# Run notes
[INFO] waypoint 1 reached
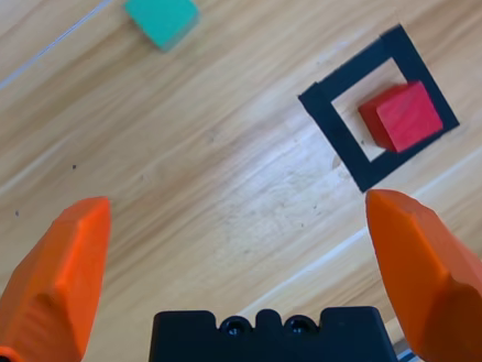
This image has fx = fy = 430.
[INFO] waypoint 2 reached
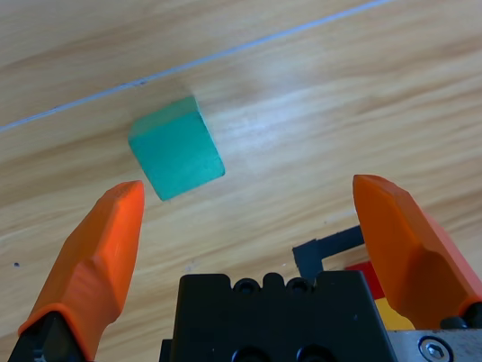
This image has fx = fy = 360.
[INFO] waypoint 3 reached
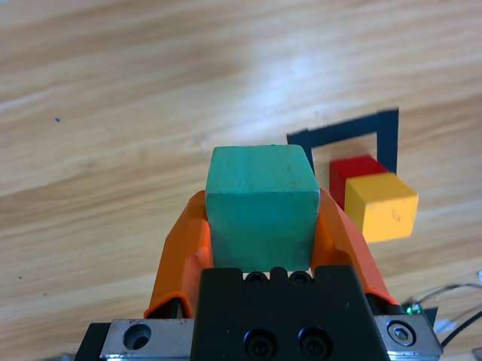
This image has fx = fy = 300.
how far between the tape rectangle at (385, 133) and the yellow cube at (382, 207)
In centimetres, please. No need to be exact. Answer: 9 cm
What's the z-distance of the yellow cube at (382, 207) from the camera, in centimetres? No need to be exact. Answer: 22 cm
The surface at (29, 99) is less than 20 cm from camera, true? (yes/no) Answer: no
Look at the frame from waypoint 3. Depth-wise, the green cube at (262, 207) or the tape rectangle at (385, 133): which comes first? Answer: the green cube
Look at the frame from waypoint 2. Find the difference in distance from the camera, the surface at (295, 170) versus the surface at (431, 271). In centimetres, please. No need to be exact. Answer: 15 cm
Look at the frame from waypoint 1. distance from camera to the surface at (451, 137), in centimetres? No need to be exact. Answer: 39 cm
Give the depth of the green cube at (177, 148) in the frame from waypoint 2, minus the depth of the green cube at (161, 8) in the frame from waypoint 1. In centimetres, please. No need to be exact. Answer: -13 cm
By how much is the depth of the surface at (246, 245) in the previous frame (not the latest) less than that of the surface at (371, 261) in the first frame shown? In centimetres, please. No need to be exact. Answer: 13 cm
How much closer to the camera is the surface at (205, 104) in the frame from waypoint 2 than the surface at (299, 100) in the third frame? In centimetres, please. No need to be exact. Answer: 4 cm
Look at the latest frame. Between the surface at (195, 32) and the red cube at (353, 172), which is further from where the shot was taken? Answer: the red cube at (353, 172)
